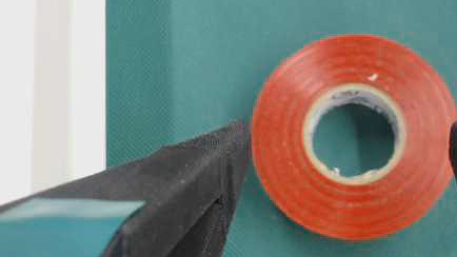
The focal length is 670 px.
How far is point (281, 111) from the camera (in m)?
0.237
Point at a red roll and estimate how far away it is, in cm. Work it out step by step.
Pixel: (371, 71)
Edges: (343, 239), (362, 36)
Size in pixels = √((362 − 343)² + (239 − 36)²) = 204 px
Physical size ≈ 7.3 cm
Depth = focal length × physical size / size in pixels = 670 × 7.3 / 204 = 24.0 cm
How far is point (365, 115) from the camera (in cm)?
25.4
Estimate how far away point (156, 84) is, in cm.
25.8
